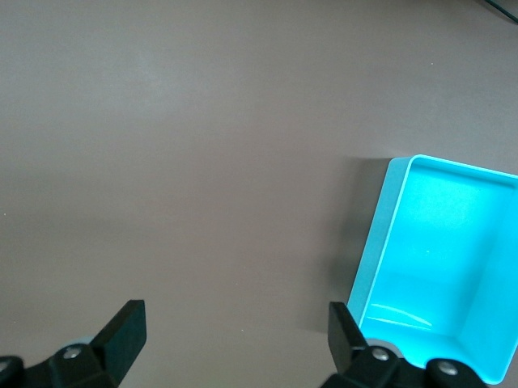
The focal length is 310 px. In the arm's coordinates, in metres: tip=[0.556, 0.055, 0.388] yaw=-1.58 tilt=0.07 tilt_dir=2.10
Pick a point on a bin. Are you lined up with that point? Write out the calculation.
Bin: pixel (380, 242)
Where the gripper would land: (265, 195)
Offset right in the picture ≈ 0.175 m
Offset up in the picture ≈ -0.060 m
Picture right, in the arm's axes = (cos(yaw), sin(yaw)) = (cos(-1.58), sin(-1.58)) = (-0.009, -1.000)
Picture up, in the arm's axes = (-sin(yaw), cos(yaw)) = (1.000, -0.009)
Move = offset right * picture right + offset up * picture up = 0.175 * (-0.009, -1.000) + (-0.060) * (1.000, -0.009) = (-0.062, -0.174) m
Goal = tip + move = (0.556, 0.055) + (-0.062, -0.174) = (0.494, -0.119) m
Length of the move = sqrt((-0.062)^2 + (-0.174)^2) = 0.185 m
Lined up (within 0.02 m)? 0.185 >= 0.02, so no
